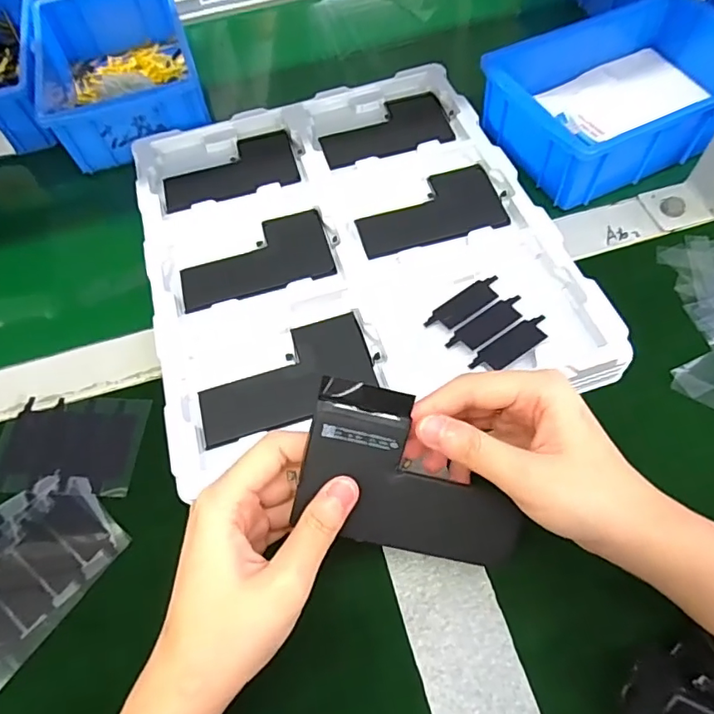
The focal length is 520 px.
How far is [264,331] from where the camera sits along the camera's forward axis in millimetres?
334

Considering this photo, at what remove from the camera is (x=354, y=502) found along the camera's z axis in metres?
0.230

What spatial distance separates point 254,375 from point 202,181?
0.190 meters

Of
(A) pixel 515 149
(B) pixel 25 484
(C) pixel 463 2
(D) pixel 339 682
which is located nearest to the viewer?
(D) pixel 339 682

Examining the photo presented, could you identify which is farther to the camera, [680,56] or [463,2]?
[463,2]

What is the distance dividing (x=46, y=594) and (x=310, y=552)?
0.177 metres

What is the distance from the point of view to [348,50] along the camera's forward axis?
106.8 cm

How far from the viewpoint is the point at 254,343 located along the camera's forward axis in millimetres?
331

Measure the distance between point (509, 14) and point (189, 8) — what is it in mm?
394

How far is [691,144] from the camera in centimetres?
40.2

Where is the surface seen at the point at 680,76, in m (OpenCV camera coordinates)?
(0.278, -0.241, 0.445)

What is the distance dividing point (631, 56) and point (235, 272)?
1.334 ft

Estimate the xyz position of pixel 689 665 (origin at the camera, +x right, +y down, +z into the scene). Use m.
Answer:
(0.139, 0.129, 0.217)

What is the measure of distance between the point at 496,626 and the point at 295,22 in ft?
3.788

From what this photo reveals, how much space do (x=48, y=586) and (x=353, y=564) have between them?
0.172 m

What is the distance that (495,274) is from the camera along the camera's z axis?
0.345 metres

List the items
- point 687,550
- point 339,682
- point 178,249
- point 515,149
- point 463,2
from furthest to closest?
point 463,2
point 515,149
point 178,249
point 339,682
point 687,550

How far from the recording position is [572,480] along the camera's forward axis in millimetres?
218

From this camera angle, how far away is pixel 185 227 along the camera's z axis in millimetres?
384

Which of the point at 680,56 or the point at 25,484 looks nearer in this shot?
the point at 25,484

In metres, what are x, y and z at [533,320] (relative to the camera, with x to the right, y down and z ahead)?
(0.110, -0.023, 0.324)

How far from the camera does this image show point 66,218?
545mm
